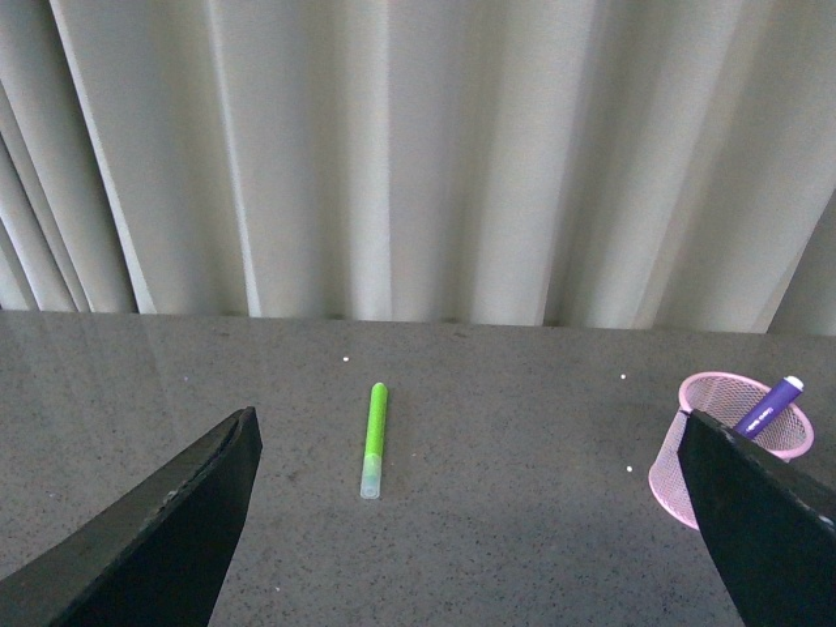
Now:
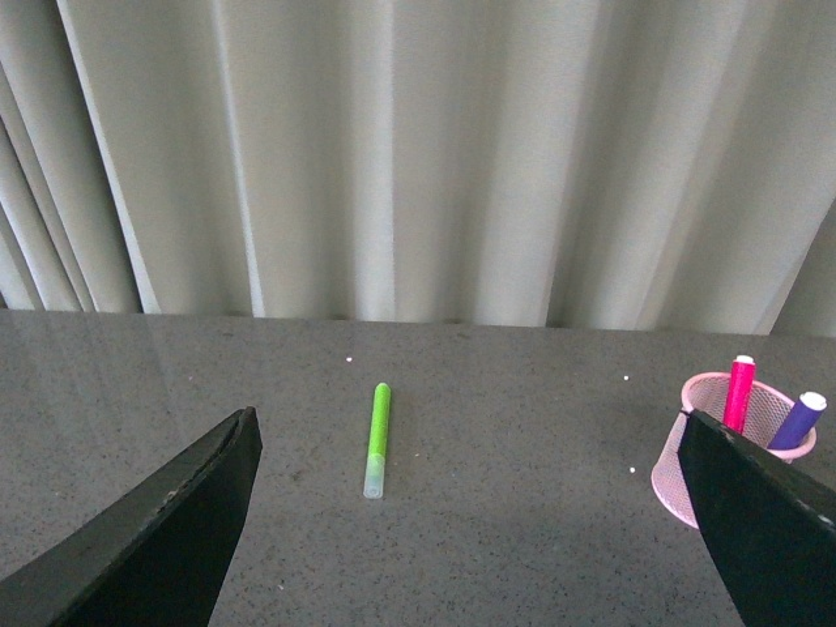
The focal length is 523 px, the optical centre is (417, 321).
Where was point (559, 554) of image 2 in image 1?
[557, 554]
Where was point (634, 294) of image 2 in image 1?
[631, 292]
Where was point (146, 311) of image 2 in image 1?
[142, 312]
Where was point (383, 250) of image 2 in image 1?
[379, 249]
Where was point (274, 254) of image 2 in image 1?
[270, 253]
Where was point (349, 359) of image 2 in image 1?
[345, 359]
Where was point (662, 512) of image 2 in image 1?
[660, 511]
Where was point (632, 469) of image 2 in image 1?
[630, 468]
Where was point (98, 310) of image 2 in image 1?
[93, 310]
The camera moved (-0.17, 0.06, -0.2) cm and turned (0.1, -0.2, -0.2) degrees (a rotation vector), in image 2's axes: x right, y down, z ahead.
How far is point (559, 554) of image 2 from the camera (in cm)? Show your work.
Same point in image 1: (557, 554)
Lens distortion: small
With the camera's turn undone = (557, 554) rotated by (-0.1, 0.2, 0.2) degrees = (558, 556)
Disparity in y = 556 - 554 = 2 px, too small to triangulate
Depth by eye ≈ 39.0 cm
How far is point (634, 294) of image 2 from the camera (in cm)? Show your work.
Same point in image 1: (631, 292)
Lens distortion: small
With the camera's turn undone = (631, 292) rotated by (-0.1, 0.2, 0.2) degrees = (633, 294)
Disparity in x = 633 - 634 = -1 px, too small to triangulate
Depth by eye ≈ 63.6 cm
